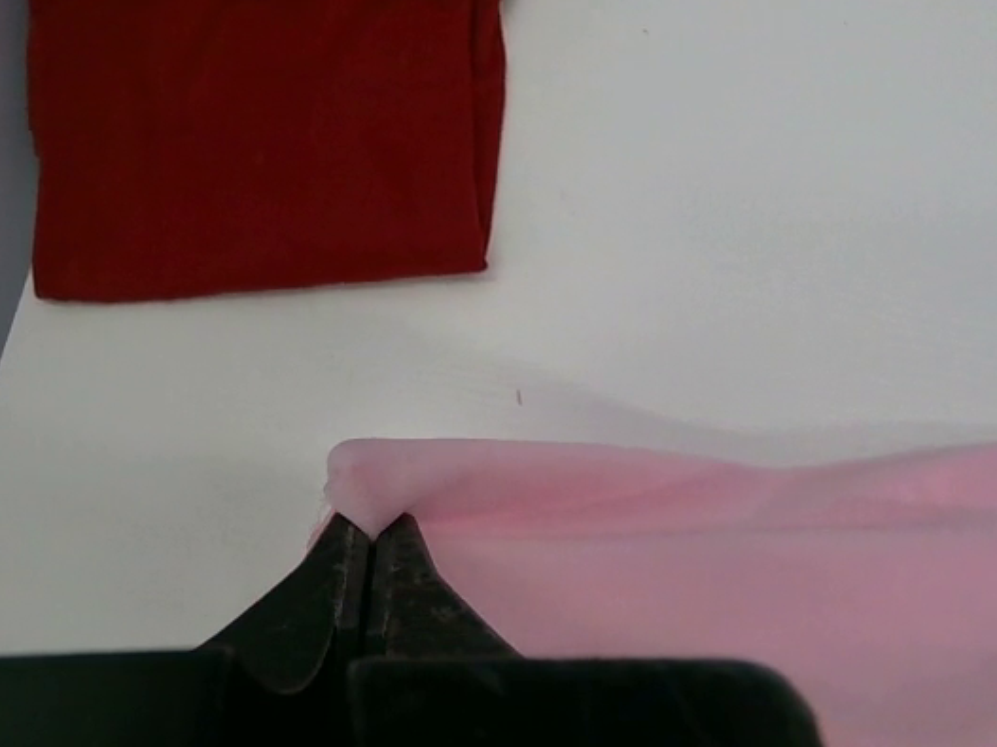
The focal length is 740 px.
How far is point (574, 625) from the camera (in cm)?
29.7
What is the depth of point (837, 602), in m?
0.284
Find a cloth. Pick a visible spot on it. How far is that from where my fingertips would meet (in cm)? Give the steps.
Where the fingertips would meet: at (383, 524), depth ≈ 14.9 cm
Cloth: at (244, 135), depth ≈ 36.6 cm
Ahead = object depth - fingertip depth = 36.6 - 14.9 = 21.7 cm
Right of the fingertips ≈ -7.7 cm
Down from the fingertips ≈ -17.0 cm
Total distance = √(ahead² + right² + down²) = √(21.7² + (-7.7)² + (-17.0)²) = 28.6 cm
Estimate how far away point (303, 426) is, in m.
0.360
